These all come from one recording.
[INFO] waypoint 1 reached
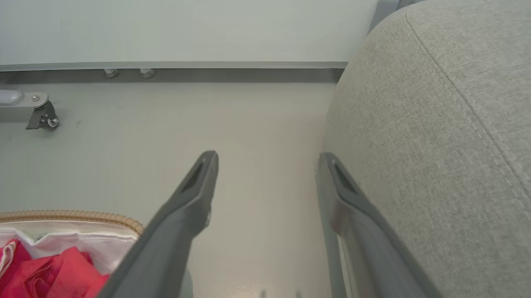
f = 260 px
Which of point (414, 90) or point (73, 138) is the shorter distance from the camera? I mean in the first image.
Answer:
point (414, 90)
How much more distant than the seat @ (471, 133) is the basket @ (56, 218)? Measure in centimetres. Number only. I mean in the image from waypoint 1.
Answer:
15.0
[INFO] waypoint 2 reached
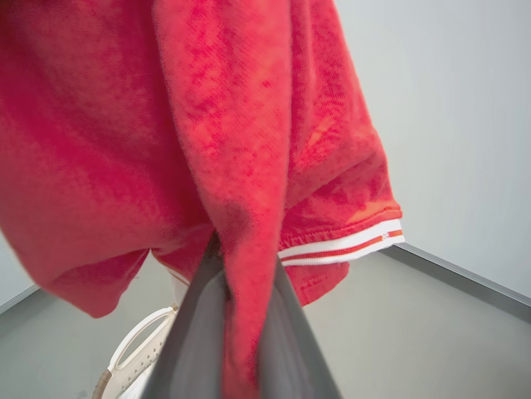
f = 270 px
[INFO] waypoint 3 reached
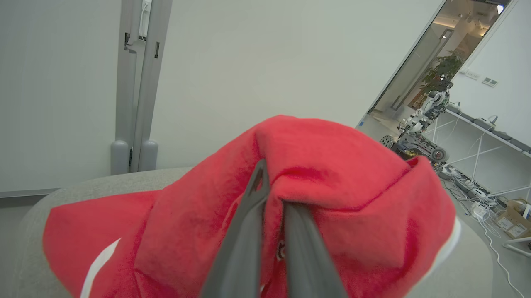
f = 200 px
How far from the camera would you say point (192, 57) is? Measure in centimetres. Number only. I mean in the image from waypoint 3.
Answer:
48.7
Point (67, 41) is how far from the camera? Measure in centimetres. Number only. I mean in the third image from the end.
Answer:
53.9
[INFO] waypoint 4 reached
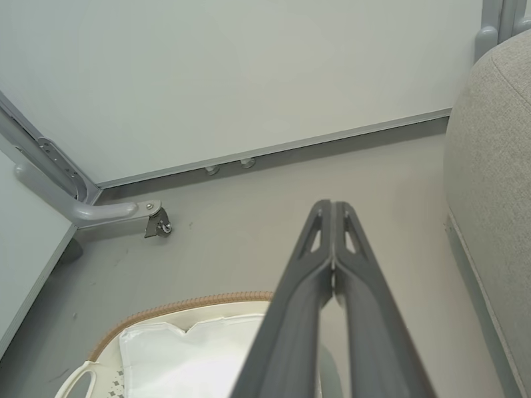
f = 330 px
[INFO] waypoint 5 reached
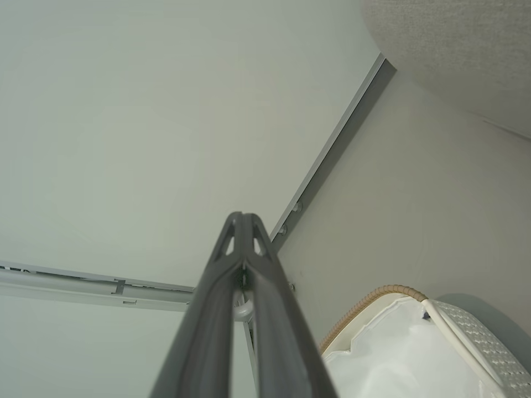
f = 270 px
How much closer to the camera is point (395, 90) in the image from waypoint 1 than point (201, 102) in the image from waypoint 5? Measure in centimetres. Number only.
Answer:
36.7
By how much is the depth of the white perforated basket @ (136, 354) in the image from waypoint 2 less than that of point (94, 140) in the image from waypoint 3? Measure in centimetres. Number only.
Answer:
10.4
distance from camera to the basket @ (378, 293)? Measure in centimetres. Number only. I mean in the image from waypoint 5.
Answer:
40.4
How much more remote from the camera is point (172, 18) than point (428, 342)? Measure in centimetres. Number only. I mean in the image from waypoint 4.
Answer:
14.1
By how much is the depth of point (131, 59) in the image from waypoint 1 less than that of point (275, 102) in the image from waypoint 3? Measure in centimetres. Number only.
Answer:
11.4
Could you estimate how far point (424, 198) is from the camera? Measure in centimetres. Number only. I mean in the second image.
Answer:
59.3
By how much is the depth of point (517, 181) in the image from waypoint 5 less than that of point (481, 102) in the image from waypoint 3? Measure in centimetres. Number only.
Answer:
218.5
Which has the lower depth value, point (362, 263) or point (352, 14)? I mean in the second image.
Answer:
point (352, 14)
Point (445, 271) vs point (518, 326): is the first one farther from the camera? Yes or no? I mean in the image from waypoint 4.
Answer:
Yes
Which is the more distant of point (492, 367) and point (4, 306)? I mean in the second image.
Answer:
point (492, 367)
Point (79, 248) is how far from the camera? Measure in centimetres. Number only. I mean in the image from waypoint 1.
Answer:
32.5
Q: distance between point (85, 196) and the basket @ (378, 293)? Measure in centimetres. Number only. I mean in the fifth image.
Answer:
66.4
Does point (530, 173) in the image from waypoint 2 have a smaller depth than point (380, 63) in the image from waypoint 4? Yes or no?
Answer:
Yes
